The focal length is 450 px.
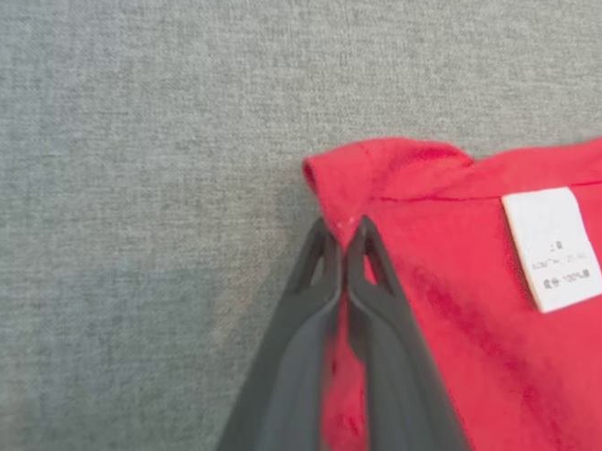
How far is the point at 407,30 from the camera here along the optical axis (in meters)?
0.132

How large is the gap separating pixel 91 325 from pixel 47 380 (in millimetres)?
15

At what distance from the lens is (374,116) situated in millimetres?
126

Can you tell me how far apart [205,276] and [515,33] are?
0.125 metres

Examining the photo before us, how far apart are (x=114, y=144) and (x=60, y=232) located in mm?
25

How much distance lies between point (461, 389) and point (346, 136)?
76 millimetres

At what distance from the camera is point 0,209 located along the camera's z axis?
4.14 inches

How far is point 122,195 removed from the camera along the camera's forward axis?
0.362 feet

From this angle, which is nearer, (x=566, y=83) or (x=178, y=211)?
(x=178, y=211)

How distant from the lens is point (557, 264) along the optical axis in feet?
0.416

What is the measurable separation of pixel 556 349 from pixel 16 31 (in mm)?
167

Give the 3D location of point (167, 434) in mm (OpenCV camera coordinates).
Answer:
(-31, 48, 105)

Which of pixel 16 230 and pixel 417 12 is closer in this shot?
pixel 16 230

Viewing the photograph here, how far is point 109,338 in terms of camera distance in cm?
10.6

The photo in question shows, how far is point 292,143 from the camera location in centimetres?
12.0

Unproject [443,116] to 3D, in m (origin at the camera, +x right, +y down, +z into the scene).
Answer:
(0.043, -0.033, 0.130)

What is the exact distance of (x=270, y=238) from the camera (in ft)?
0.379

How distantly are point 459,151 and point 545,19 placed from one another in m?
0.063

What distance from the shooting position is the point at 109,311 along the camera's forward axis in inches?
4.19

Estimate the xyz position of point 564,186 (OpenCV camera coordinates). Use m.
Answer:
(0.084, -0.012, 0.134)
